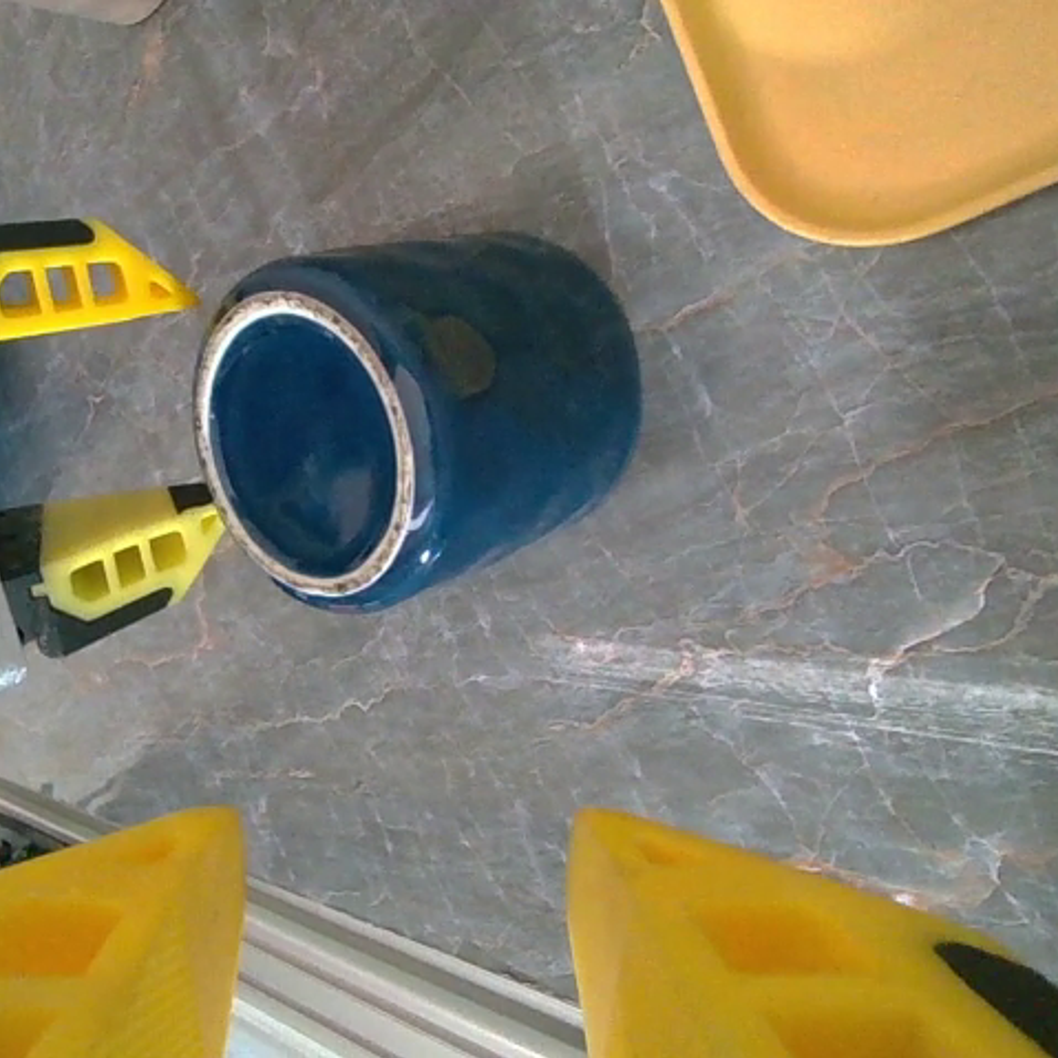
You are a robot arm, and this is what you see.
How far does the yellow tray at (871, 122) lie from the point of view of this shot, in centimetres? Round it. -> Close to 18 centimetres.
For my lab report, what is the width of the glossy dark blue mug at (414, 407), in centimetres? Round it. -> Somewhere near 8 centimetres.
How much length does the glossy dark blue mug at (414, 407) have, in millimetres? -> That's around 114 millimetres.
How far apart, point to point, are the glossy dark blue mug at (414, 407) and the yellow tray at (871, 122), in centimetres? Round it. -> That's roughly 11 centimetres.
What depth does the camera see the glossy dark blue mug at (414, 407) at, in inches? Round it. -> 7 inches, roughly.
